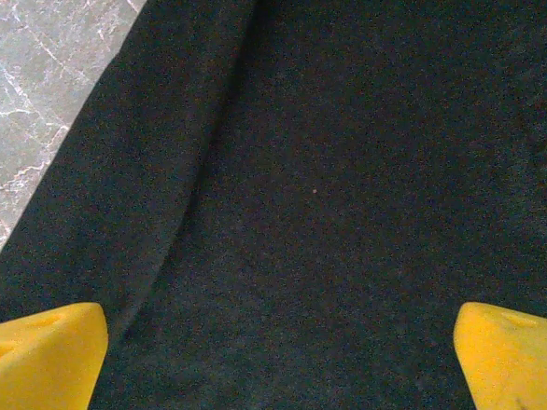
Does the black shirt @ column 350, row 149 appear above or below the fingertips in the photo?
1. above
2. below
1

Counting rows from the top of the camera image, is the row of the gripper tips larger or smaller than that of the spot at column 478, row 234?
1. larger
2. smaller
1

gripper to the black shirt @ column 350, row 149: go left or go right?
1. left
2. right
2

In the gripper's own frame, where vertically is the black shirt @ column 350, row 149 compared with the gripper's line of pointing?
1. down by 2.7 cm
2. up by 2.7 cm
2

